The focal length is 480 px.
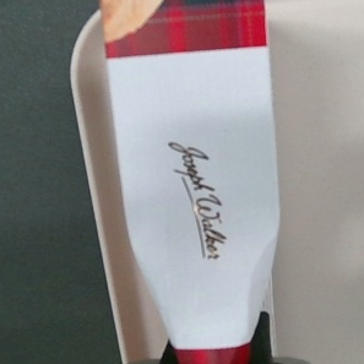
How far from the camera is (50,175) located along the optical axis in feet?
0.742

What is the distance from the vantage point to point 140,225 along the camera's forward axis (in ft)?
0.379

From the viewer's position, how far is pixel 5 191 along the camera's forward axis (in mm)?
232

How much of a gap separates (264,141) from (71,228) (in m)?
0.143

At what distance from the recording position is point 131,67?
109mm

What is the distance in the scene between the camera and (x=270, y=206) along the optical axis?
4.30 inches

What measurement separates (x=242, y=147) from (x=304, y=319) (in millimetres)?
137

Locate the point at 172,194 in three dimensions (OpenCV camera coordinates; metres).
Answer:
(-0.002, 0.003, 0.112)

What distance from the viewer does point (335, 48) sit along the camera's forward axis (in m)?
0.189

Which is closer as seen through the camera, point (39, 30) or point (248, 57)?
point (248, 57)

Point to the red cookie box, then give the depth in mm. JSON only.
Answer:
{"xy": [195, 196], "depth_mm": 111}

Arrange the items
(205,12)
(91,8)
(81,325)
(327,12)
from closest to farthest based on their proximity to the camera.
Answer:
(205,12) < (327,12) < (91,8) < (81,325)

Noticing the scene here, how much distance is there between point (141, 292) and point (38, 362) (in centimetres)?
6.8

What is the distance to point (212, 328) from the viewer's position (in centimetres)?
11.4

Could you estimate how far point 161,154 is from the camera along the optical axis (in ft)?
0.364

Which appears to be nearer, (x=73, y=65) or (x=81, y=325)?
(x=73, y=65)

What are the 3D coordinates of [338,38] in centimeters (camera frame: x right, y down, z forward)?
(6.4, -5.9, 18.8)

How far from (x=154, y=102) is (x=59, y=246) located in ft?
0.466
